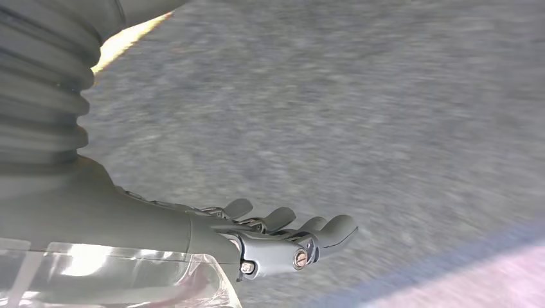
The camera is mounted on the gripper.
Prompt: Can you tell me whether the point at (351, 255) or the point at (160, 25) is closer to the camera?
Response: point at (160, 25)

Prompt: Tell me how far it is between the point at (351, 255) and the point at (160, 25). Measure in centimeters.
Response: 104.9

